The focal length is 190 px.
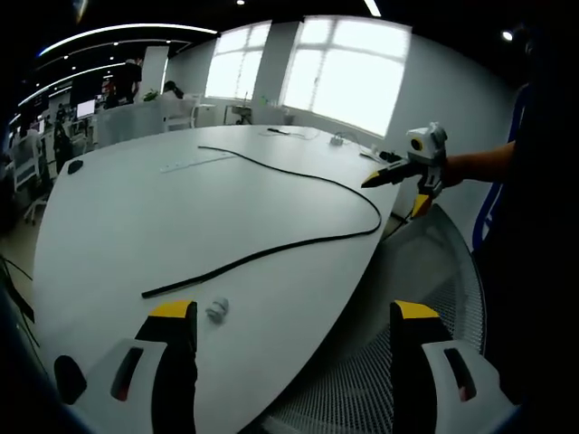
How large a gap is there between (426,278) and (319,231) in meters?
0.238

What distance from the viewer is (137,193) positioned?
0.356 metres

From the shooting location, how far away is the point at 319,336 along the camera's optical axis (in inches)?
8.35

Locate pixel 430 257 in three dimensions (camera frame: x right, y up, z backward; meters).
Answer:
(0.226, -0.064, -0.252)

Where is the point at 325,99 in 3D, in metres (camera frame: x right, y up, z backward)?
(0.474, 1.756, -2.394)

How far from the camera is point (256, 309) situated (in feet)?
0.746

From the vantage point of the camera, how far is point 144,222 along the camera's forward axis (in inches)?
11.46

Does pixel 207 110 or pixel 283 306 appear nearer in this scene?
pixel 283 306

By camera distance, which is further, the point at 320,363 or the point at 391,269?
the point at 391,269

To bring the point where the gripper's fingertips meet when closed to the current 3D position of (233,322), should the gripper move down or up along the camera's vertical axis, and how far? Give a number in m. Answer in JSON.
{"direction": "down", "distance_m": 0.070}

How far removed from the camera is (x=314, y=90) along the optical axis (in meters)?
2.425

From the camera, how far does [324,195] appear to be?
1.834 ft

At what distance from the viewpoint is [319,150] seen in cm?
107.3

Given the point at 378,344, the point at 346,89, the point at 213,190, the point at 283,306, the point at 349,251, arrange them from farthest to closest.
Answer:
the point at 346,89 > the point at 213,190 > the point at 349,251 > the point at 283,306 > the point at 378,344

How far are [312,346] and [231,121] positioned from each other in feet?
12.311

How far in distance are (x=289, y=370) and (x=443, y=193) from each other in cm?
246.9

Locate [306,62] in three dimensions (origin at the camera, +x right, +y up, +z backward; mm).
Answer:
(211, 2485, -2306)

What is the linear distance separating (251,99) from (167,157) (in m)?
3.327

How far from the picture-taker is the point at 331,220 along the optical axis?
0.452m

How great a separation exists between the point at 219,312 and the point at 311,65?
10.733ft

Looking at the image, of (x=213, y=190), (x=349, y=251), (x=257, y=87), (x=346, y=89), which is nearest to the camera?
(x=349, y=251)

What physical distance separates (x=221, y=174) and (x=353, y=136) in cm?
224.1

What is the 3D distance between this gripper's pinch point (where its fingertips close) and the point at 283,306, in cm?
14.1

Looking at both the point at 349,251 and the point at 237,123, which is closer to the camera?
the point at 349,251

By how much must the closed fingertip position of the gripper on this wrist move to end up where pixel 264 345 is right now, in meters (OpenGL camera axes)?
(-0.037, -0.092, -0.072)

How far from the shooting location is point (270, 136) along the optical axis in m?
1.132

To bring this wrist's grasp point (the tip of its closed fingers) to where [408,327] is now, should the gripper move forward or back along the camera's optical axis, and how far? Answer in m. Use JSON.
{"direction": "back", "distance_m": 0.047}
